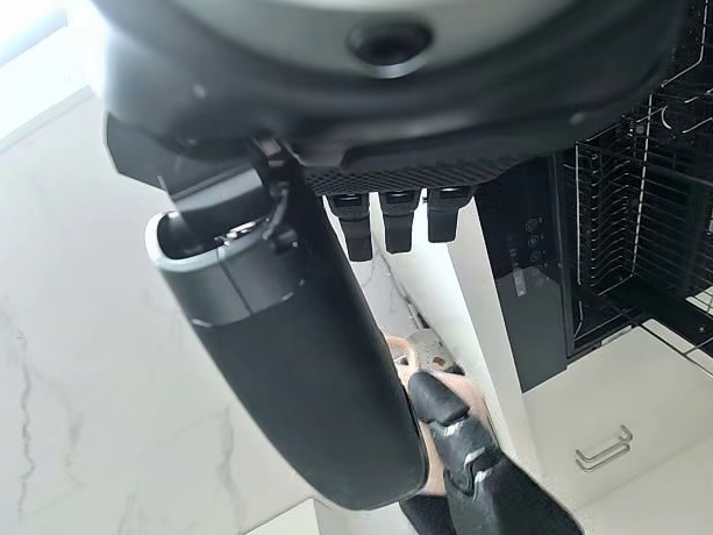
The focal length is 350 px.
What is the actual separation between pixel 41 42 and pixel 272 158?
87.5cm

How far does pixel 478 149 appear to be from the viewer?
6.3 cm

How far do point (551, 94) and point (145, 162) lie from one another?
0.068 metres

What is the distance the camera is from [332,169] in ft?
0.245

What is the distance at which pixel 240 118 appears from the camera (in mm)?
55

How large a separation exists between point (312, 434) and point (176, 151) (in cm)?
6.9

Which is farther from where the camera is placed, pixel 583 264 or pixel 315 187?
pixel 583 264

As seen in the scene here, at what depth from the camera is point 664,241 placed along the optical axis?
1.764 feet

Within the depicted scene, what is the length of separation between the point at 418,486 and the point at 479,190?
1.089 feet

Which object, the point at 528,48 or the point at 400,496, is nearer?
the point at 528,48

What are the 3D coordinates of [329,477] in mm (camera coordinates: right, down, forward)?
(-7, 57, 92)

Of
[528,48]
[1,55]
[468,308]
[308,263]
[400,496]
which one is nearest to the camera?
[528,48]

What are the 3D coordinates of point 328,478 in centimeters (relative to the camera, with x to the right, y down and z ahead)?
(-0.8, 5.7, 9.2)

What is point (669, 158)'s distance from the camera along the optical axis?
18.02 inches

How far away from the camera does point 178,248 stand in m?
0.067

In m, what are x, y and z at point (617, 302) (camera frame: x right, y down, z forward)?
(0.435, 0.060, 0.588)

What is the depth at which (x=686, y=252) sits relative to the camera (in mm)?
551

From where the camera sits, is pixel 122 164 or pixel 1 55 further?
pixel 1 55

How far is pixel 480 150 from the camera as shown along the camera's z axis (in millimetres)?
64

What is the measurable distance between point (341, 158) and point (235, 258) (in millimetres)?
27

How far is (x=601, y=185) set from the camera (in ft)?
1.489

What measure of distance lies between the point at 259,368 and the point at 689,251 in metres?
0.720

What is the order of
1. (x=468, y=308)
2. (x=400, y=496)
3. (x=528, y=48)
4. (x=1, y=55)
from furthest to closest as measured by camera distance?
1. (x=1, y=55)
2. (x=468, y=308)
3. (x=400, y=496)
4. (x=528, y=48)
